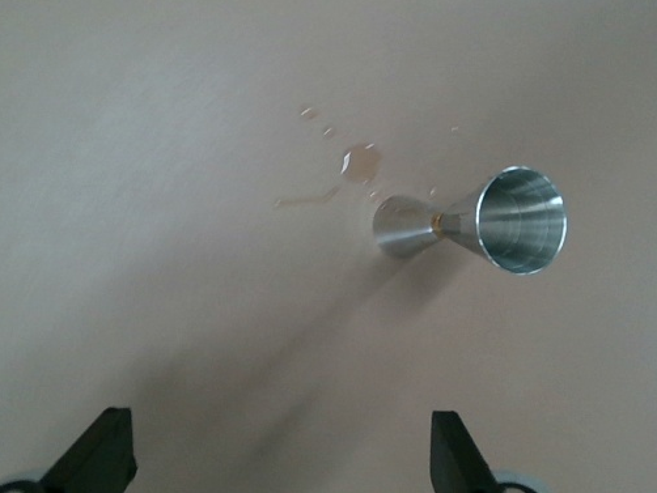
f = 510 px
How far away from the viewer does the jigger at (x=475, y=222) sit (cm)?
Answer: 22.1 cm
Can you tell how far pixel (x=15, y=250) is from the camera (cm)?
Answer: 25.0 cm
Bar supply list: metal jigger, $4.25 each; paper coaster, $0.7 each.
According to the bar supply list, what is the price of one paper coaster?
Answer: The price of one paper coaster is $0.7.
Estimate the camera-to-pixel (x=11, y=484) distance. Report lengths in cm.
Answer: 10.6 cm
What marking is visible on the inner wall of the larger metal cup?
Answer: Faint ring-shaped lines
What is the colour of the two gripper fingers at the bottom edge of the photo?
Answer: Black
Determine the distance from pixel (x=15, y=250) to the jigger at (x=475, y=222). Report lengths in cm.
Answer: 22.4 cm
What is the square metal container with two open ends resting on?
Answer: The metal container is not square but has round, conical cups, and it rests on a plain, pale surface.
